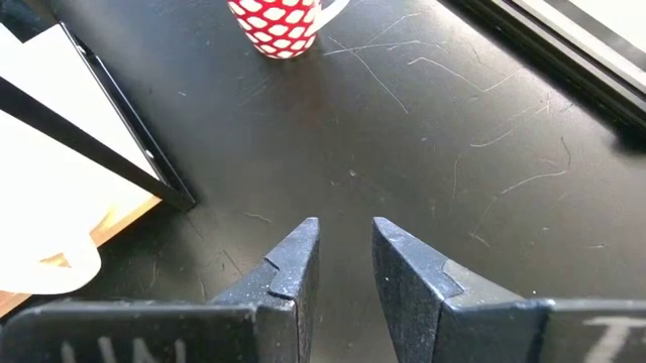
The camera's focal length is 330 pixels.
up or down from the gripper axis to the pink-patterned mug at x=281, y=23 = up
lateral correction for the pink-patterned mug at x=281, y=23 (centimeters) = left: 4.2
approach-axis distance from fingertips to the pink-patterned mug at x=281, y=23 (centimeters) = 18.7
